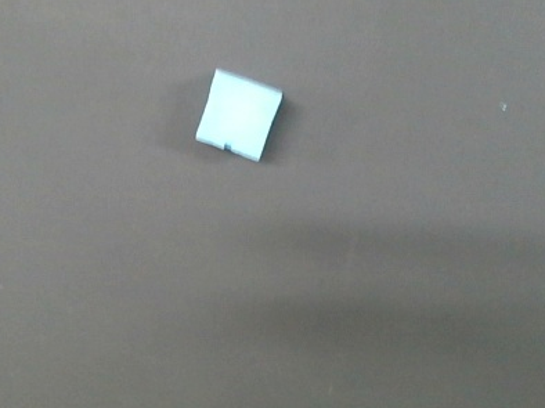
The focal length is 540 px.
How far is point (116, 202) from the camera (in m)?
0.556
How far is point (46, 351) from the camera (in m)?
0.619
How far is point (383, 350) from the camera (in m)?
0.593
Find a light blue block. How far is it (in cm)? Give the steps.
Location: (241, 107)
Edges: (225, 149), (250, 81)
Size in pixels = √((250 − 225)² + (149 − 81)²) = 72 px
Actual size ≈ 6.1 cm
Distance = focal length × actual size ÷ size in pixels = 540 × 6.1 ÷ 72 = 45.8 cm
